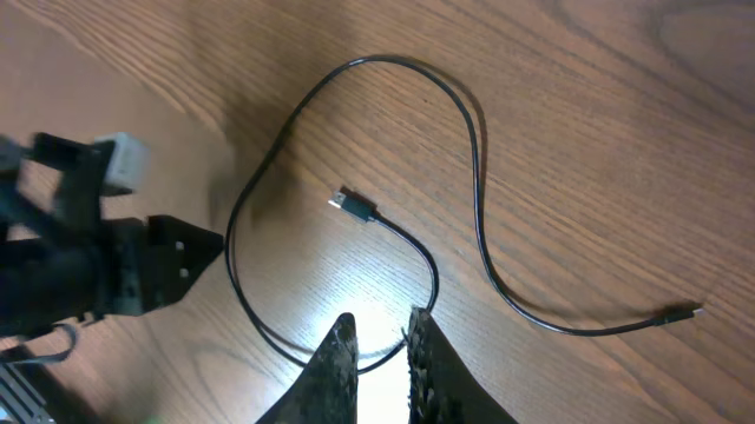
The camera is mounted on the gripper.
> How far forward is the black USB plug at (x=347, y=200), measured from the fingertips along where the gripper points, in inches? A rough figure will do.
10 inches
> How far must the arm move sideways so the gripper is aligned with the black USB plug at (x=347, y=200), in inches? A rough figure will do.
left by 1 inch
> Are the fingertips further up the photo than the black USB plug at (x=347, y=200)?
no
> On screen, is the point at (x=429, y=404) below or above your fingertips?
below
